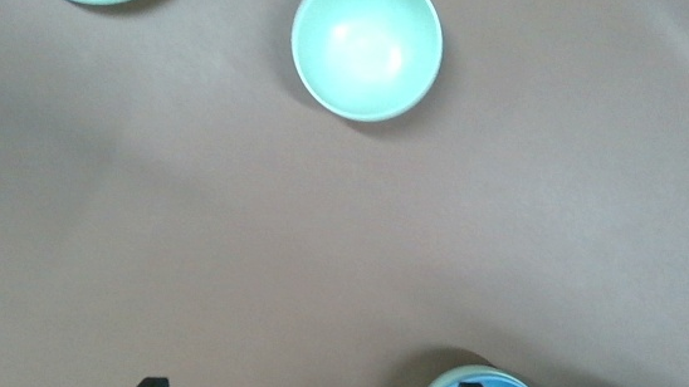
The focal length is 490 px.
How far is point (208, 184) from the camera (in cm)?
51.4
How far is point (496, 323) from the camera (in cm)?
53.3
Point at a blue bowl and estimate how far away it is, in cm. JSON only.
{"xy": [367, 29], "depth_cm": 47.7}
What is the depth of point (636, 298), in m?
0.527
